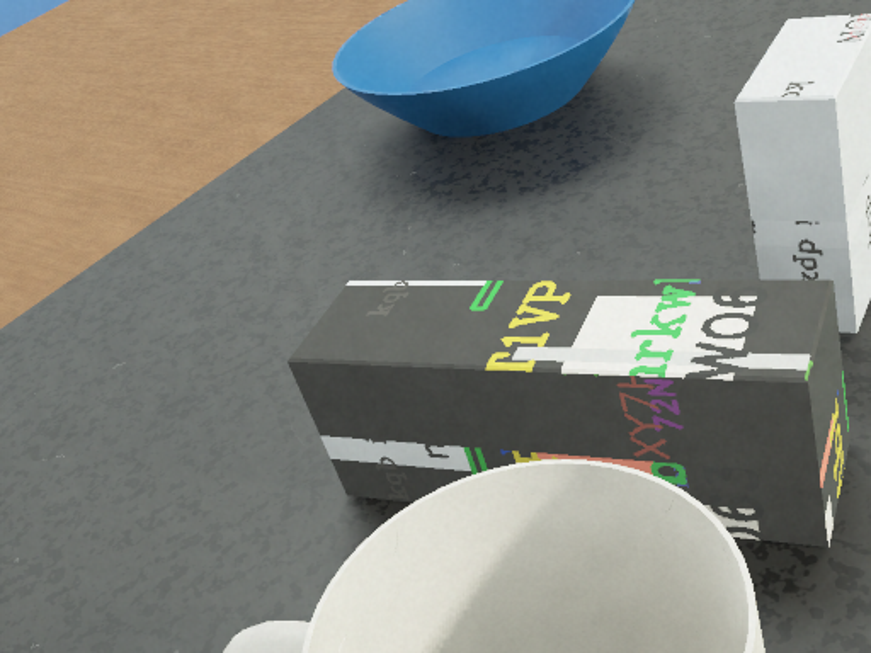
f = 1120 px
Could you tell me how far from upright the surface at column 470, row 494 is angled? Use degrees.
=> 0
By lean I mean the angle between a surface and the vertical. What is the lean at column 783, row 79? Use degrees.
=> 90
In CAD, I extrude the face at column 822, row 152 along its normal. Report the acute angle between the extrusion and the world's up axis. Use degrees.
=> 90
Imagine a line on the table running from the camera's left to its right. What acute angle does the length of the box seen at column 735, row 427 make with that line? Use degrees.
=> 24
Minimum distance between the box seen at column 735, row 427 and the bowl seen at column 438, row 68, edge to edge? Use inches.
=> 6.8
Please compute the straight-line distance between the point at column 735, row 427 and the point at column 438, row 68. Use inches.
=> 15.0
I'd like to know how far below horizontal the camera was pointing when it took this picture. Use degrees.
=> 33
